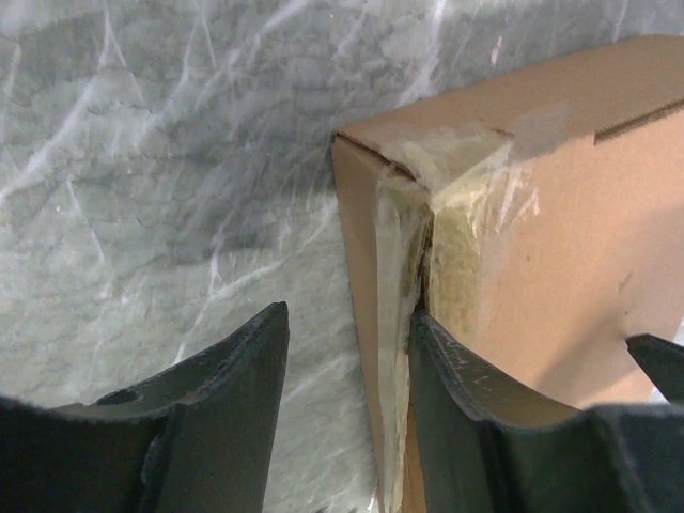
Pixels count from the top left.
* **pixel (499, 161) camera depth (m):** 0.128
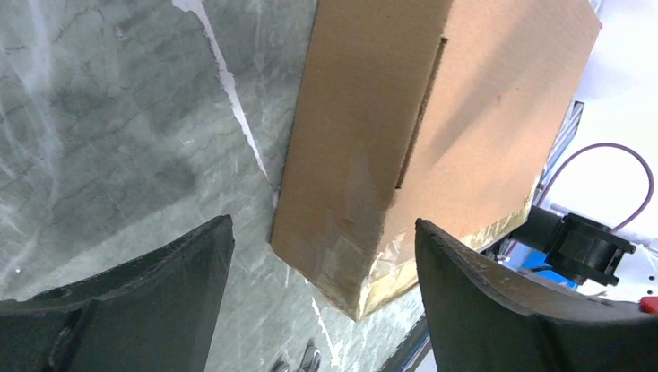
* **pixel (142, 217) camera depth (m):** 0.149
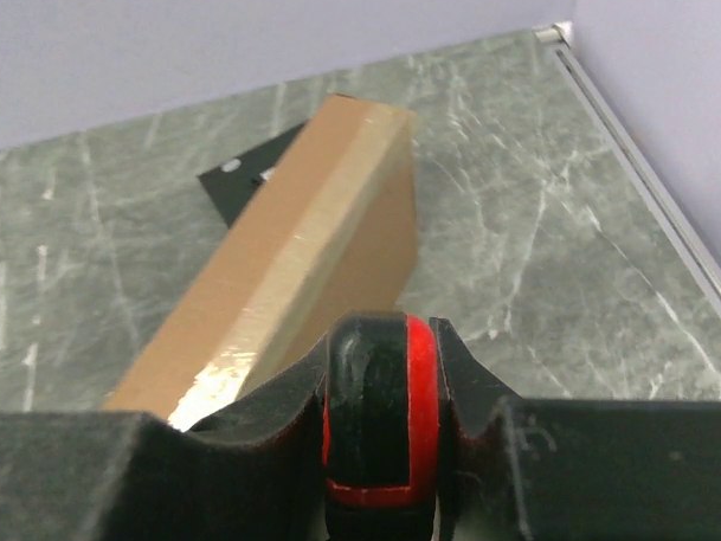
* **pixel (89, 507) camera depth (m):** 0.035
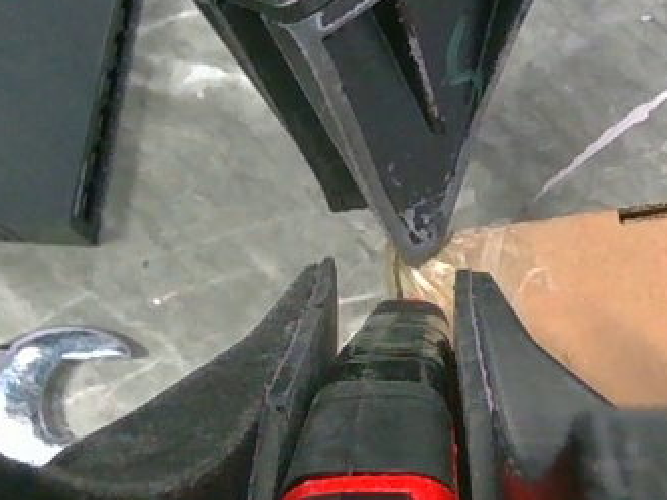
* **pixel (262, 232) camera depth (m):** 0.308
